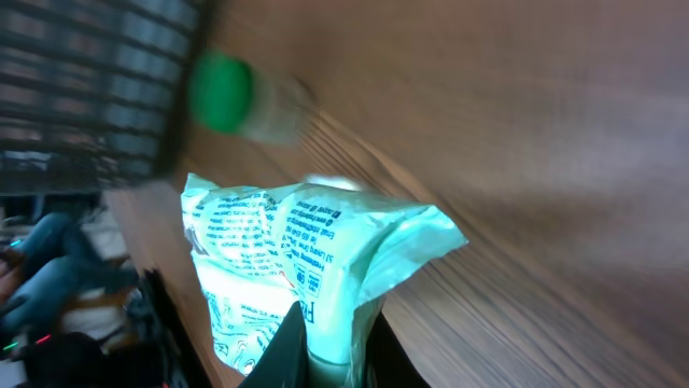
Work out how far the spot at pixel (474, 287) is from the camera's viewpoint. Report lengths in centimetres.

23.8

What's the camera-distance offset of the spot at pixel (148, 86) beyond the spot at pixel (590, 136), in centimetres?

24.2

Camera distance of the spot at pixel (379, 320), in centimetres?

8.0

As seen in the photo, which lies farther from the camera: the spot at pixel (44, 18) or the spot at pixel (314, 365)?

spot at pixel (44, 18)

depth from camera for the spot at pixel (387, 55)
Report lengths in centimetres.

30.1

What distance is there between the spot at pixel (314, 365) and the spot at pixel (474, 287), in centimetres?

19.7

